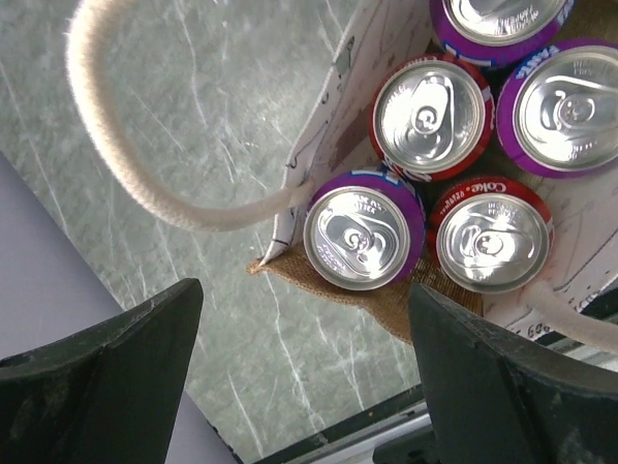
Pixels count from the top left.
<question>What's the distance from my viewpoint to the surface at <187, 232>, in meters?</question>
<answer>0.405</answer>
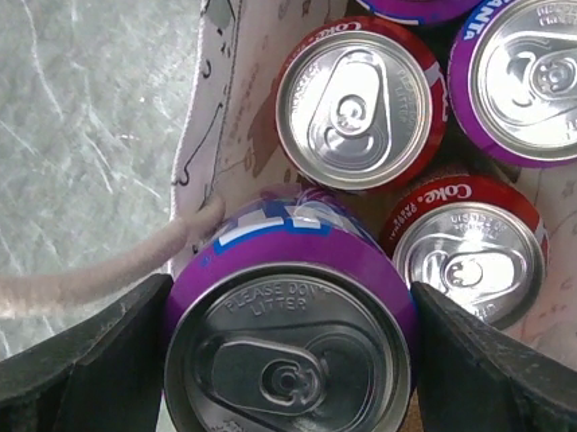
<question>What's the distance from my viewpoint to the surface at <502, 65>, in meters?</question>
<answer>0.166</answer>
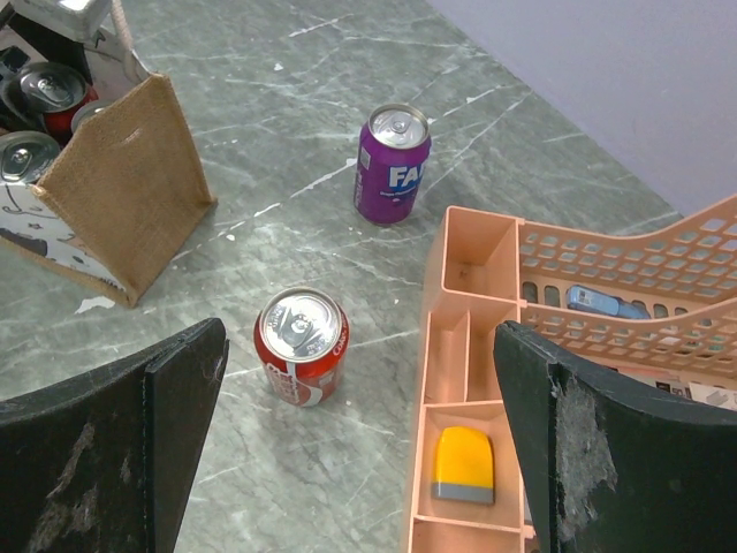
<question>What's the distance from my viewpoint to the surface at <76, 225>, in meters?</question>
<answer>0.323</answer>
